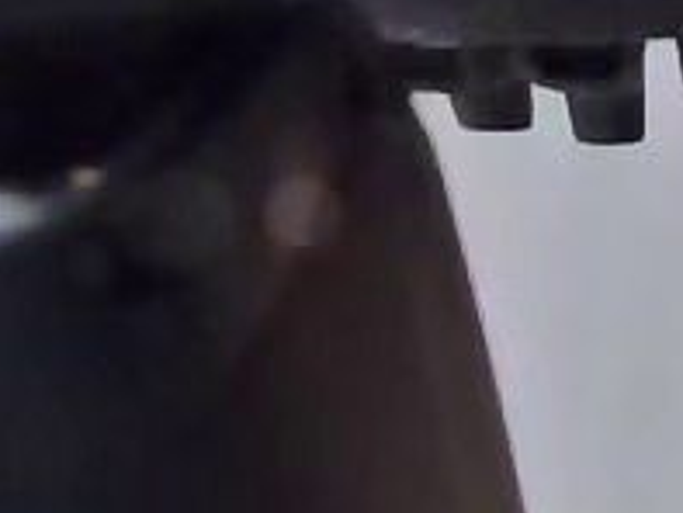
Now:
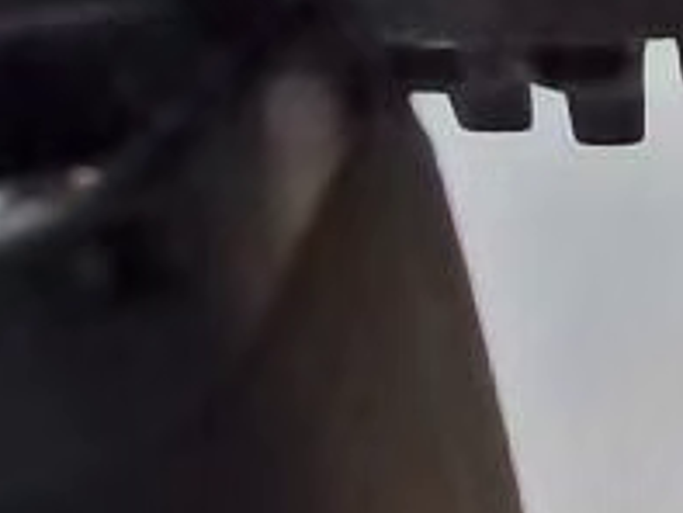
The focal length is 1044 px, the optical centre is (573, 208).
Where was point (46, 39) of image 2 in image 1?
on the gripper
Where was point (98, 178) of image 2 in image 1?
on the gripper
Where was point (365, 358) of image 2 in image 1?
on the gripper
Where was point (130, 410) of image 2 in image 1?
on the gripper
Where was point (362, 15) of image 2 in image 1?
on the gripper
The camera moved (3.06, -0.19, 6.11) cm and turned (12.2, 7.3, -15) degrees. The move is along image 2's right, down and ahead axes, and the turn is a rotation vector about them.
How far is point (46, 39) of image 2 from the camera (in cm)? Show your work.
Match in image 1: it moves with the camera, so can't triangulate
Estimated depth ~ 6.3 cm
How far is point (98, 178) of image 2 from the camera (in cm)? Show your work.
Match in image 1: it moves with the camera, so can't triangulate
Estimated depth ~ 5.0 cm
